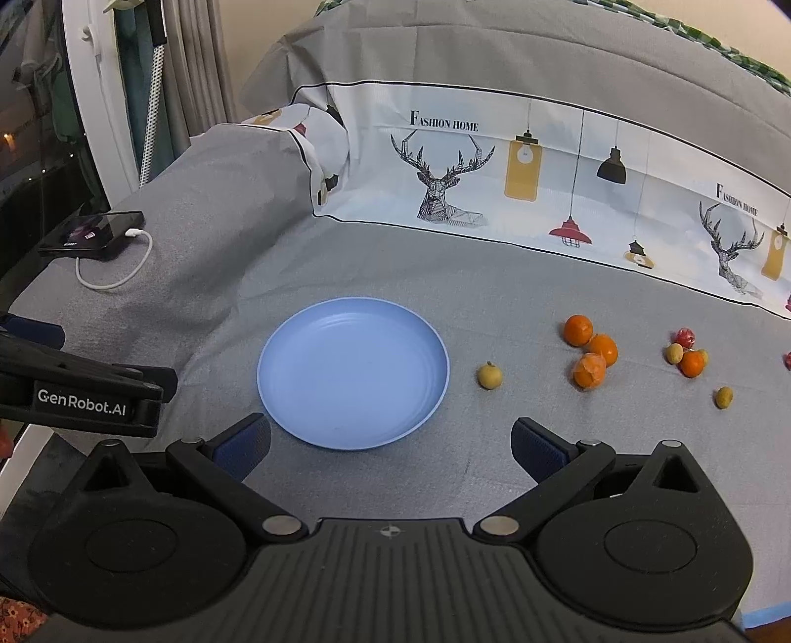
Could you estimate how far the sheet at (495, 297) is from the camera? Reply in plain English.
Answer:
The depth is 48.2 cm.
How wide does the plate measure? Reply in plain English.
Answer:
Something like 19.9 cm.
